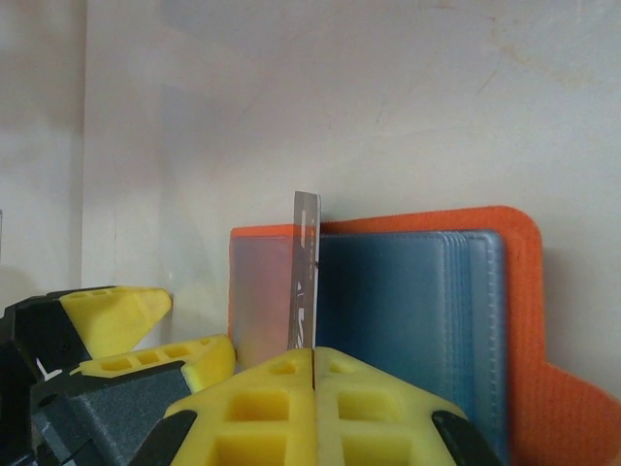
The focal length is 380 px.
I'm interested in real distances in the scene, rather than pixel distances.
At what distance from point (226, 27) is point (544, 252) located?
0.195 meters

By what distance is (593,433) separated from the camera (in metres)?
0.072

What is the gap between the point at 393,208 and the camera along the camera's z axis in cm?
11.6

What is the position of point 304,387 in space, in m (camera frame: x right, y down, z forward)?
(-0.001, 0.029, 0.072)

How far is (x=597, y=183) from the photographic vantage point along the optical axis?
7.6cm

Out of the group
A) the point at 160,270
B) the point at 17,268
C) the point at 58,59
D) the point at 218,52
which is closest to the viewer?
the point at 218,52

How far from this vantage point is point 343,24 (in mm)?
135

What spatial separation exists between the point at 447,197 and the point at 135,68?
348 mm

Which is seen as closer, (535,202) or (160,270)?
(535,202)

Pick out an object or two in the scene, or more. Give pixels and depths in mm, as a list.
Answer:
- thin credit card [306,277]: 123 mm

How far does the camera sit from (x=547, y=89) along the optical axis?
0.084m

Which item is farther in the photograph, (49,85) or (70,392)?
(49,85)

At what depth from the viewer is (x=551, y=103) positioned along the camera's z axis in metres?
0.083

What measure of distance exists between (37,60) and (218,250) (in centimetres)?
56.8

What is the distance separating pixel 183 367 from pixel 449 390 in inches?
3.83

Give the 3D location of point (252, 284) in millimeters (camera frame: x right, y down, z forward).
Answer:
(-25, 23, 170)

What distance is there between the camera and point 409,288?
3.97 inches

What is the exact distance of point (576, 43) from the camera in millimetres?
80
